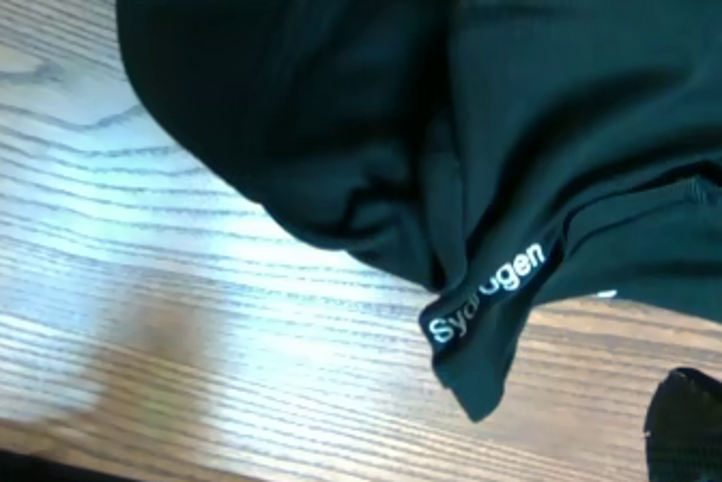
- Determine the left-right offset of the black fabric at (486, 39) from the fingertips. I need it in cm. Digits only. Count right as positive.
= 5.1
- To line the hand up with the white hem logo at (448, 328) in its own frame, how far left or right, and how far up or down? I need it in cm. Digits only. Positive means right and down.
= (4.4, 9.4)
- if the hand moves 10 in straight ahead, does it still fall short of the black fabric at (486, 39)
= no
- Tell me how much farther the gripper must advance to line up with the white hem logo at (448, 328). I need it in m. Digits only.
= 0.123
